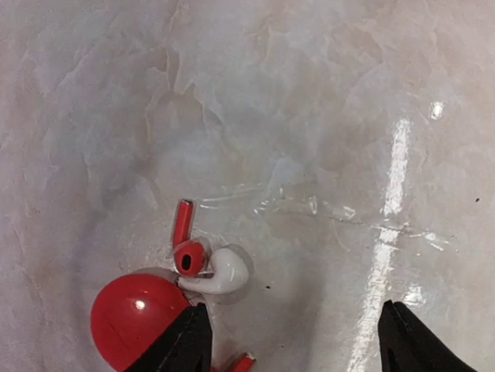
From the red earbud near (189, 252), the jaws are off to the right as seen in the photo.
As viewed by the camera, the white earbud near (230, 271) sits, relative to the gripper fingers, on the left.
